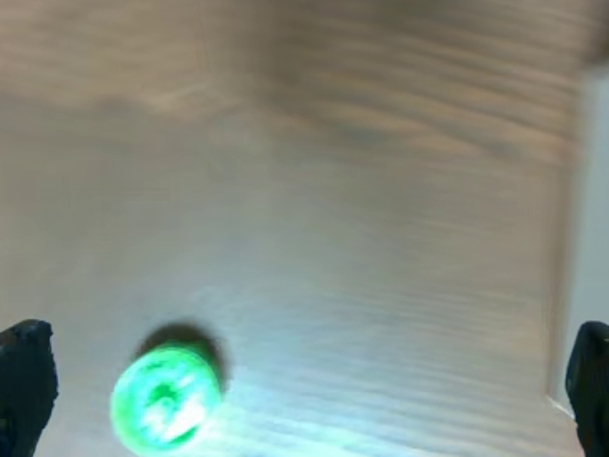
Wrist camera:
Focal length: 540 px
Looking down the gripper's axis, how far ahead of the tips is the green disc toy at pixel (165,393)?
12.3cm from the fingertips.
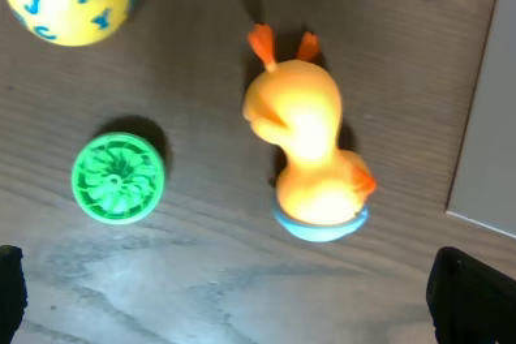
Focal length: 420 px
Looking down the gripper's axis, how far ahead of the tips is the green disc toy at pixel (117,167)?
12.9cm from the fingertips.
